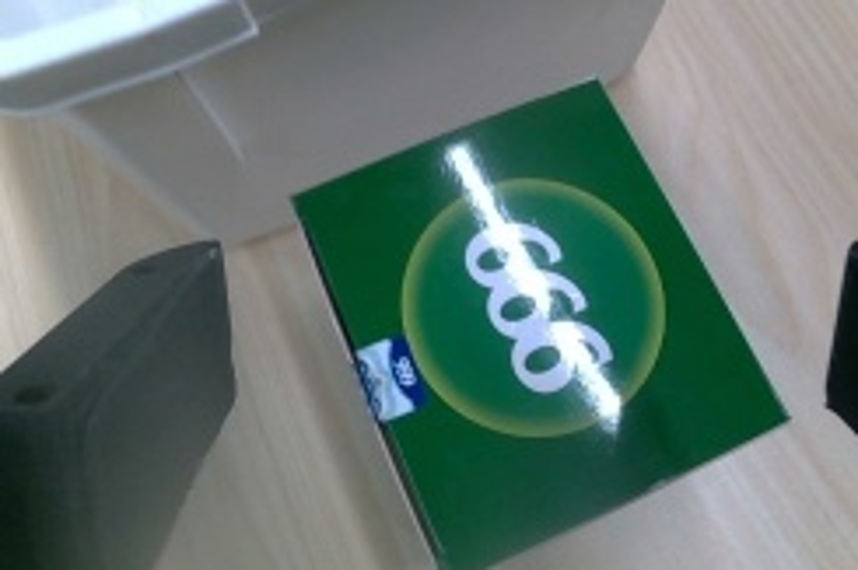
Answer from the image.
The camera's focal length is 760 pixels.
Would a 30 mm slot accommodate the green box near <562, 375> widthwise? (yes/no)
no

